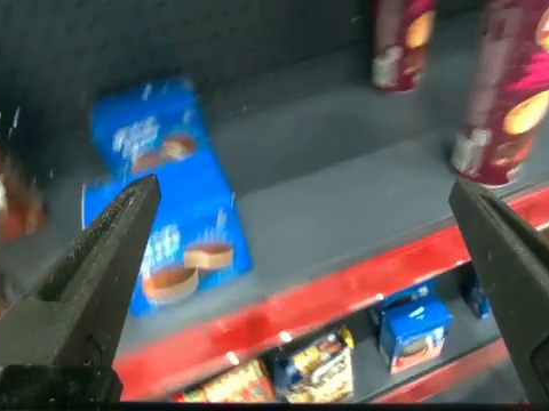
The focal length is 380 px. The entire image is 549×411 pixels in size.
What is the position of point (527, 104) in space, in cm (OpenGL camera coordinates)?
(21.8, 8.7, -31.9)

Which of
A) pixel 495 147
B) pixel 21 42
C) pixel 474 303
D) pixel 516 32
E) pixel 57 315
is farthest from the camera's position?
pixel 474 303

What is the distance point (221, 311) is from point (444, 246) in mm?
209

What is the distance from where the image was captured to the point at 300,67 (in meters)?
0.572

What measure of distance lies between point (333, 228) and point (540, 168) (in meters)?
0.221

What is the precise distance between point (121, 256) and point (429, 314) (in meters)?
0.580

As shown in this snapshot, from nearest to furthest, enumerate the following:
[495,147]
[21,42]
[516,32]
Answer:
1. [516,32]
2. [495,147]
3. [21,42]

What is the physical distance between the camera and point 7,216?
400mm

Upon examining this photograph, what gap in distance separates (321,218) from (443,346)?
0.444 metres

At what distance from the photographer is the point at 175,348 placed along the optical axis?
0.304 meters

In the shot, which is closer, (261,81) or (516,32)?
(516,32)

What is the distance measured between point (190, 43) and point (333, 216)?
0.304 metres

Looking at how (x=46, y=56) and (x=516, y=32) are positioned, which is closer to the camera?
(x=516, y=32)

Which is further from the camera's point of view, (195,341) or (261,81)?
(261,81)

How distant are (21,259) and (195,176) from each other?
0.771 feet

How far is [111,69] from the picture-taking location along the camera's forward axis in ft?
1.558

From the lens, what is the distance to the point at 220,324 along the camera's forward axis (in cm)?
31.0

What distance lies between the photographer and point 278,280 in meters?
0.327

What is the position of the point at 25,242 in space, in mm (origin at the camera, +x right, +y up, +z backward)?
(-271, -41, -406)

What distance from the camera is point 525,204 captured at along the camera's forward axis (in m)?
0.358

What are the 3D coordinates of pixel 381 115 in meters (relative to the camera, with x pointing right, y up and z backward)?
(0.137, 0.114, -0.478)

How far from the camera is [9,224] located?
1.330ft

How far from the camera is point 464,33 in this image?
1.894 feet
